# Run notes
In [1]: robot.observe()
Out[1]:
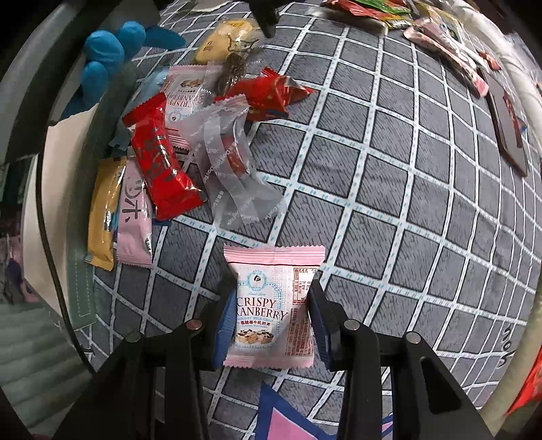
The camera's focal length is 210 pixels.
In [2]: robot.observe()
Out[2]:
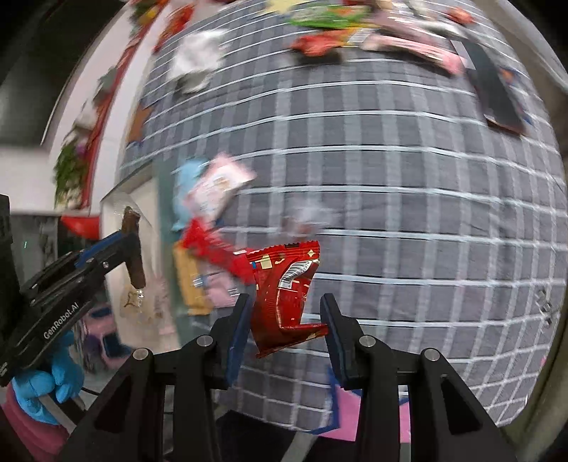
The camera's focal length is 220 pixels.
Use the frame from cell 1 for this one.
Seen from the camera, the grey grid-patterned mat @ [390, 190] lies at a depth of 134mm.
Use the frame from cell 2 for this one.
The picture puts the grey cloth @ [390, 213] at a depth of 207mm.
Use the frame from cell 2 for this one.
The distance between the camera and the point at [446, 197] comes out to 182mm.
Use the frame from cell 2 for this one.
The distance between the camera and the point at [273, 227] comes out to 256mm.
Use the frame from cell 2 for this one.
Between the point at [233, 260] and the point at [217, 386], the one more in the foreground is the point at [217, 386].
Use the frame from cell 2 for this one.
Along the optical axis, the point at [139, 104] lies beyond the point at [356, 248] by 168mm.
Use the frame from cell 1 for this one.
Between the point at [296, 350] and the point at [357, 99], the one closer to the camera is the point at [296, 350].
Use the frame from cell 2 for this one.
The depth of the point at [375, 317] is 212mm.
